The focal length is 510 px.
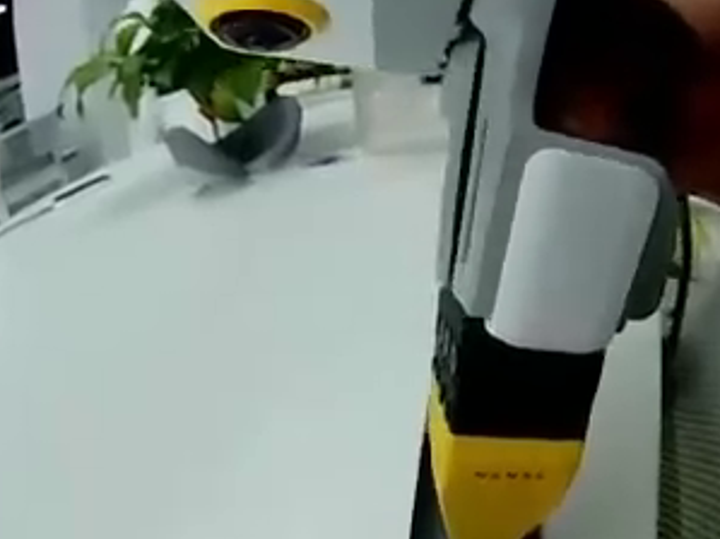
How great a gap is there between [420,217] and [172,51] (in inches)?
17.25

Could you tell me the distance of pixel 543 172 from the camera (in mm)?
64

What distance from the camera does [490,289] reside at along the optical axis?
7.3 cm

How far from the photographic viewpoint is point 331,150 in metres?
0.684

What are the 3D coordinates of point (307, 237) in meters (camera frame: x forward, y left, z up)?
(0.394, 0.041, 0.026)

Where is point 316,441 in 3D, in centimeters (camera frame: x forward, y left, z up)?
(19.0, 1.8, -6.6)

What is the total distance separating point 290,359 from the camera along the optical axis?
24.5 cm

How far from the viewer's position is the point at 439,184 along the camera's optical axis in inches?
18.86

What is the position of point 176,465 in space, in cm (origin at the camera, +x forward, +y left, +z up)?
(19.0, 7.9, -7.5)

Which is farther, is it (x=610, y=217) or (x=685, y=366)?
(x=685, y=366)

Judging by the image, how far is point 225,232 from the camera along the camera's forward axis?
0.441 metres

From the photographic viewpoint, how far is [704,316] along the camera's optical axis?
0.185m

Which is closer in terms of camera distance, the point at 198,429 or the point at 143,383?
the point at 198,429

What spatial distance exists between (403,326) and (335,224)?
17.0 cm

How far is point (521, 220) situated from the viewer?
0.068 meters

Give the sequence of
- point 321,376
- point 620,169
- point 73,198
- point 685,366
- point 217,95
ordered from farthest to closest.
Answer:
point 73,198, point 217,95, point 321,376, point 685,366, point 620,169

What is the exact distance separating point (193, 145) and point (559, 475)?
548 mm

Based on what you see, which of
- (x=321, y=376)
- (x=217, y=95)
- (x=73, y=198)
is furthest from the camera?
(x=73, y=198)

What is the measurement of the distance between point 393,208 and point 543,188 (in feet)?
1.192

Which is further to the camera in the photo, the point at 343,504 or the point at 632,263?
the point at 343,504

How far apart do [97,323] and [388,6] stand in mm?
315

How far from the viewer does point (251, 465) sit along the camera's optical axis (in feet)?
0.603

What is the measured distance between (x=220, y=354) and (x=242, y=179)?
15.35 inches
